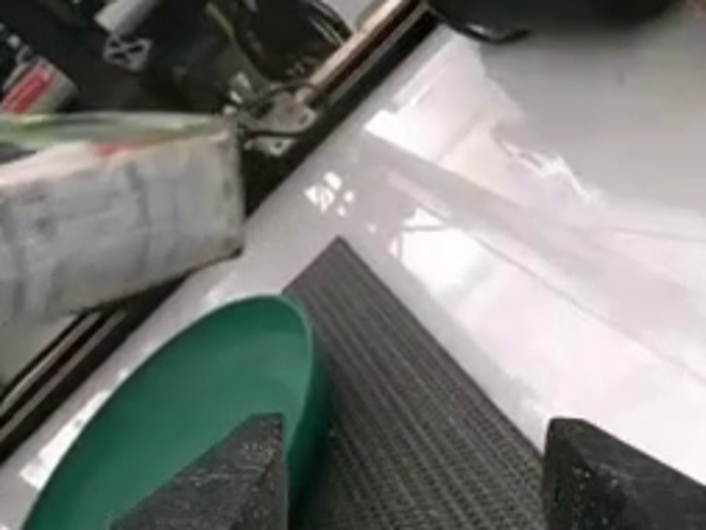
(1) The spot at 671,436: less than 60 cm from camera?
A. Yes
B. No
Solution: A. Yes
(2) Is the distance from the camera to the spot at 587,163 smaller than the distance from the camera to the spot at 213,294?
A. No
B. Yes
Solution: B. Yes
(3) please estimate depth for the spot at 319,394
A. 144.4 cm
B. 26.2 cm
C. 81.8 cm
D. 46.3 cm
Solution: D. 46.3 cm
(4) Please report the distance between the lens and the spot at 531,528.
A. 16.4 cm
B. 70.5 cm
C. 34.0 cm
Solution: C. 34.0 cm
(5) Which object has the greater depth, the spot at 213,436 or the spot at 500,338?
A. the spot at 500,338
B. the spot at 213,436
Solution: B. the spot at 213,436
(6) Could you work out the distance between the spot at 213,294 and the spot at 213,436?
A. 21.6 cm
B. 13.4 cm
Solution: A. 21.6 cm
